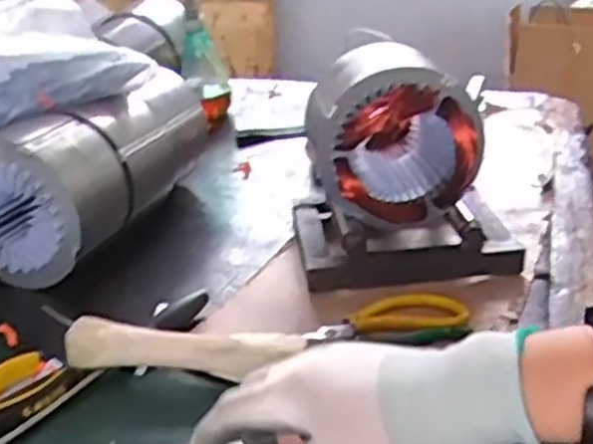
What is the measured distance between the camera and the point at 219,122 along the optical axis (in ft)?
4.007

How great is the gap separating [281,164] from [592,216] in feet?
1.299

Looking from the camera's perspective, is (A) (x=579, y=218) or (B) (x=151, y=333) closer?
(B) (x=151, y=333)

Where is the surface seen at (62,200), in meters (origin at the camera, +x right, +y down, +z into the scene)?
(-0.216, -0.020, 0.693)

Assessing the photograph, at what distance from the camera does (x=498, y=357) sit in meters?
0.359

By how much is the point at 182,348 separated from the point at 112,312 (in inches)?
9.28

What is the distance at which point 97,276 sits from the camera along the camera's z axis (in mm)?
855

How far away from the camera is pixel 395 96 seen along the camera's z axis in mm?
697

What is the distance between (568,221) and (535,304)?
190 millimetres

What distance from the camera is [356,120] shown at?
2.298 ft

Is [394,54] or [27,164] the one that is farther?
[394,54]

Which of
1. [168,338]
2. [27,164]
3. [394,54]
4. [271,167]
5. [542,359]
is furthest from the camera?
[271,167]

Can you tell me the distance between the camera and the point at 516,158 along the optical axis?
1.048 metres

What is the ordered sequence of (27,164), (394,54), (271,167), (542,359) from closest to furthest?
1. (542,359)
2. (27,164)
3. (394,54)
4. (271,167)

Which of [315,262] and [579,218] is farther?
[579,218]

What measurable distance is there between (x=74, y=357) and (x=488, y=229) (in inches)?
16.41

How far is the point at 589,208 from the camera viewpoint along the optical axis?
0.847m

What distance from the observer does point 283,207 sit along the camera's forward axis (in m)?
0.934

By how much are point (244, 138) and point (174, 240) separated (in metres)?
0.304

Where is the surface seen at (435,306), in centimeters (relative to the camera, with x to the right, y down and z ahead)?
(11.9, 7.2, 65.3)

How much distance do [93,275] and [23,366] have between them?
271 mm

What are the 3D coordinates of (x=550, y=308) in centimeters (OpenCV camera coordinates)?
(22.8, 7.7, 68.4)

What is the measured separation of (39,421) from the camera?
0.544 meters
